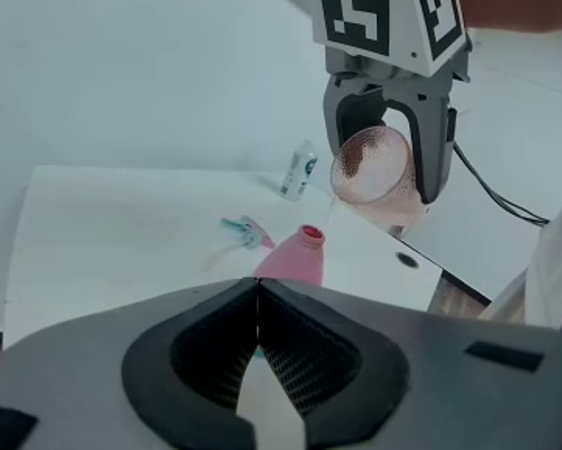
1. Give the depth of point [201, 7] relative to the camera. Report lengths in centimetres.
Approximately 38.0 cm.
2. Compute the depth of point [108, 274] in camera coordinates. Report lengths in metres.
0.255 m from the camera.
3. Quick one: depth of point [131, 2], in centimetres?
Close to 28.6 cm.
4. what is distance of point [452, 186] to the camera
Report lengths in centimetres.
Around 211.0 cm.
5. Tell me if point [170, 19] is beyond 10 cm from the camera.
yes
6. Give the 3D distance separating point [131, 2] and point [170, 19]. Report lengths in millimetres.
97 mm or so.
